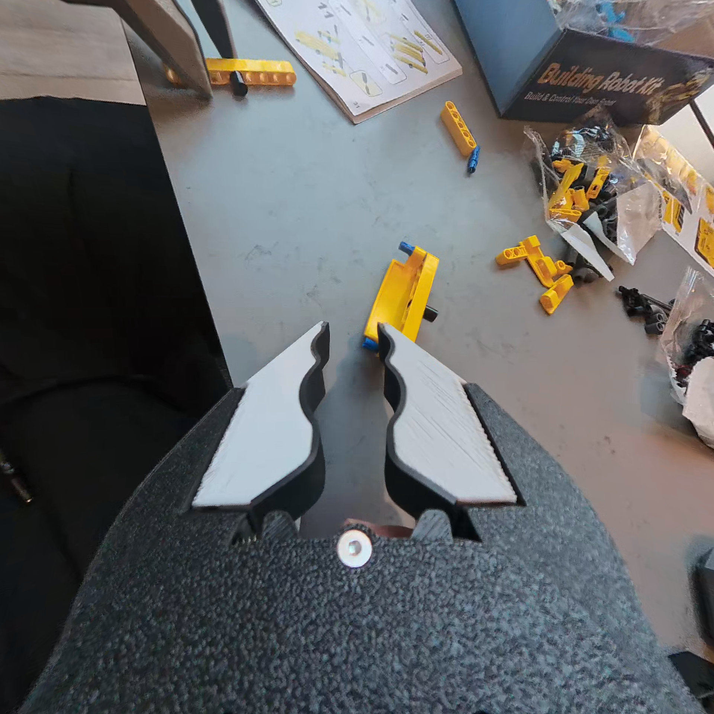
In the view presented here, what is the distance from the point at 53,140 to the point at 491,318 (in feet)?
1.162

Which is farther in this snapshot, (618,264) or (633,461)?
(618,264)

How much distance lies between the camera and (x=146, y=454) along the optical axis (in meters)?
0.187

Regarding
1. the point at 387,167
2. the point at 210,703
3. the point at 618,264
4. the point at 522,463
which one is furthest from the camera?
the point at 618,264

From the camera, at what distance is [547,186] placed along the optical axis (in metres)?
0.238

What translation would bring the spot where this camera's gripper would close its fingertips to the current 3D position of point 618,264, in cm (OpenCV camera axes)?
(21.6, -6.2, 9.4)

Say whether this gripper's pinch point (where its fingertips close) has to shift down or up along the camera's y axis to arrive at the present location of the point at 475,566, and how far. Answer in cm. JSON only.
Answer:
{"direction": "down", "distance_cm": 4.9}

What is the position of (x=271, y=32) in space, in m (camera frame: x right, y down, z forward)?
(-0.054, -0.206, 0.190)

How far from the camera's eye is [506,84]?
0.230 meters

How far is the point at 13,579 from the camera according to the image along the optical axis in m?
0.147

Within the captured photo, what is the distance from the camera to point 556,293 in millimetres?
205

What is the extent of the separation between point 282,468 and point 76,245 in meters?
0.258

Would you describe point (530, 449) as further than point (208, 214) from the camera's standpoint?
No

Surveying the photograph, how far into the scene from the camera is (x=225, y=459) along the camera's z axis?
0.071 m

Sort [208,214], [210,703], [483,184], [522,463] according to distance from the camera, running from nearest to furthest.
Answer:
1. [210,703]
2. [522,463]
3. [208,214]
4. [483,184]

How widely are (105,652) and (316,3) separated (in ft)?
1.056

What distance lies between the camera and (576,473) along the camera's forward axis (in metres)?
0.184

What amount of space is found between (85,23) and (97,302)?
128.2 cm

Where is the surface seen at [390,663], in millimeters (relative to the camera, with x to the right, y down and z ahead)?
(4, 41, 40)

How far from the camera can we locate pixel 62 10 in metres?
0.854

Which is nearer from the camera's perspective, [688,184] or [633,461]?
[633,461]

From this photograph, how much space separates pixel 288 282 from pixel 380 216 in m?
0.075

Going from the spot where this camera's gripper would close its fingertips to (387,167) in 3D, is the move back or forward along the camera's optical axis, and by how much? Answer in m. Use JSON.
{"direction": "forward", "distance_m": 0.042}

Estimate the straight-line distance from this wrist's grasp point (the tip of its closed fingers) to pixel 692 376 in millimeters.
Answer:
231

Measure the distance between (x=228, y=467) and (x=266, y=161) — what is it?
16.8 cm

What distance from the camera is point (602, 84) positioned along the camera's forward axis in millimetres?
237

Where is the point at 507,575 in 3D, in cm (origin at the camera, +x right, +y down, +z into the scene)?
(2.4, 3.5, 4.8)
